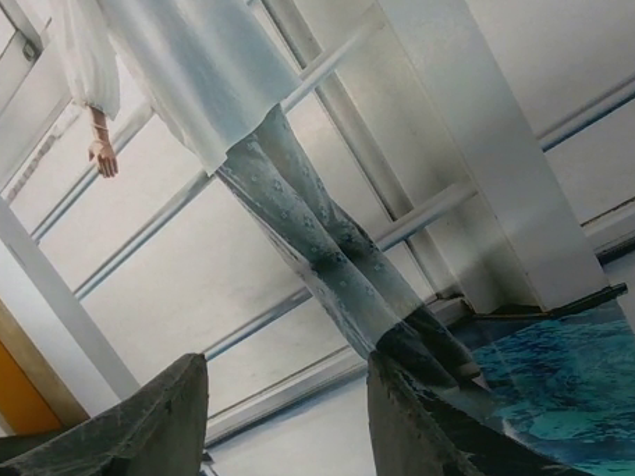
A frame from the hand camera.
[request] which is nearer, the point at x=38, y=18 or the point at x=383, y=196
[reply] The point at x=383, y=196
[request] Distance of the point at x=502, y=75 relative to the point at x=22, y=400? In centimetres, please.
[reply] 26 cm
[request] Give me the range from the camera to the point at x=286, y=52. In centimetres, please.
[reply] 12 cm
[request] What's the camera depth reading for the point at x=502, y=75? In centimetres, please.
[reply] 10 cm
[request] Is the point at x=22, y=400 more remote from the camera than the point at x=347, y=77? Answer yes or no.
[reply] Yes
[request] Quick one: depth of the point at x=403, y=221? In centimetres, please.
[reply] 12 cm
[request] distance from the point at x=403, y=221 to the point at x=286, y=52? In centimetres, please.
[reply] 4 cm
